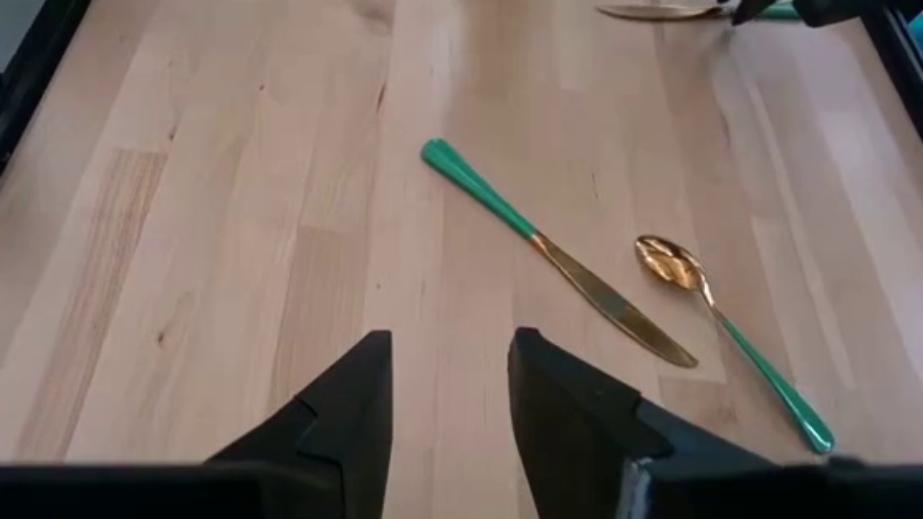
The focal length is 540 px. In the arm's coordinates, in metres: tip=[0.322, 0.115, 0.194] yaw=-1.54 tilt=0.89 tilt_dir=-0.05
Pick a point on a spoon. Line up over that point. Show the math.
Spoon: pixel (664, 257)
Spot straight below the gripper: (385, 496)
Gap right in the image ≈ 0.188 m
Gap up in the image ≈ 0.156 m
Image right, in the arm's axes = (cos(yaw), sin(yaw)) = (cos(-1.54), sin(-1.54)) = (0.031, -1.000)
Image up, in the arm's axes = (-sin(yaw), cos(yaw)) = (1.000, 0.031)
Move = gap right · image right + gap up · image up = 0.188 · (0.031, -1.000) + 0.156 · (1.000, 0.031) = (0.162, -0.183) m
Target = tip + move = (0.322, 0.115) + (0.162, -0.183) = (0.484, -0.068) m
Distance to move = √(0.162² + (-0.183)²) = 0.244 m
Lined up before the move (within 0.02 m)? 0.244 ≥ 0.02, so no
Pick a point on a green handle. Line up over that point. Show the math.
Green handle: pixel (440, 156)
Spot straight below the gripper: (385, 496)
Gap right in the image ≈ 0.034 m
Gap up in the image ≈ 0.225 m
Image right, in the arm's axes = (cos(yaw), sin(yaw)) = (cos(-1.54), sin(-1.54)) = (0.031, -1.000)
Image up, in the arm's axes = (-sin(yaw), cos(yaw)) = (1.000, 0.031)
Move = gap right · image right + gap up · image up = 0.034 · (0.031, -1.000) + 0.225 · (1.000, 0.031) = (0.226, -0.027) m
Target = tip + move = (0.322, 0.115) + (0.226, -0.027) = (0.548, 0.088) m
Distance to move = √(0.226² + (-0.027)²) = 0.228 m
Lined up before the move (within 0.02 m)? 0.228 ≥ 0.02, so no
